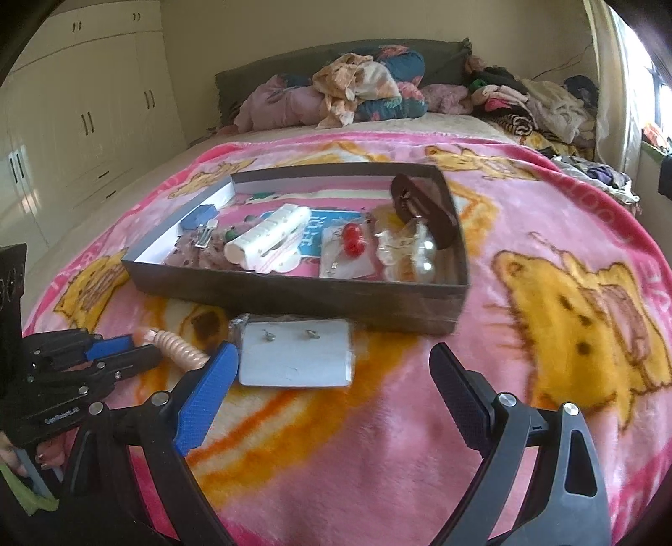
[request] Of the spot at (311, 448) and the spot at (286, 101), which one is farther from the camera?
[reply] spot at (286, 101)
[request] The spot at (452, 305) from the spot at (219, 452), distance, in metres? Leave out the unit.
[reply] 0.150
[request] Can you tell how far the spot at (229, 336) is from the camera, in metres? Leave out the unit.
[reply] 0.151
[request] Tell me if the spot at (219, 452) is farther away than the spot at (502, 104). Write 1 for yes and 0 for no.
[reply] 0
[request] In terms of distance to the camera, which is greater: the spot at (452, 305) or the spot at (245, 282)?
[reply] spot at (245, 282)
